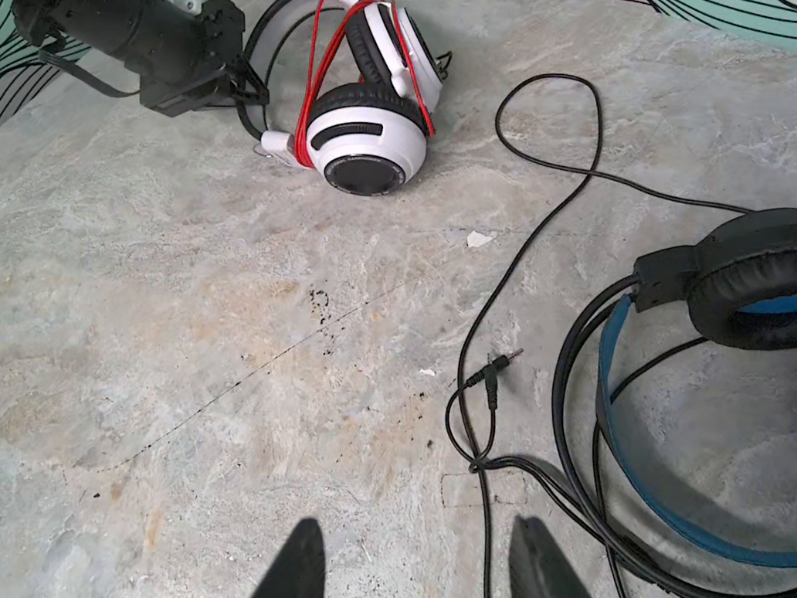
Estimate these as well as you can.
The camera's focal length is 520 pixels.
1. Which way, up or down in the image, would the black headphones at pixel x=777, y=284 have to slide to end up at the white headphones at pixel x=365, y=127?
up
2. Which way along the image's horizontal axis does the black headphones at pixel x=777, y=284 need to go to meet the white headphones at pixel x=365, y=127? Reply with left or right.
left
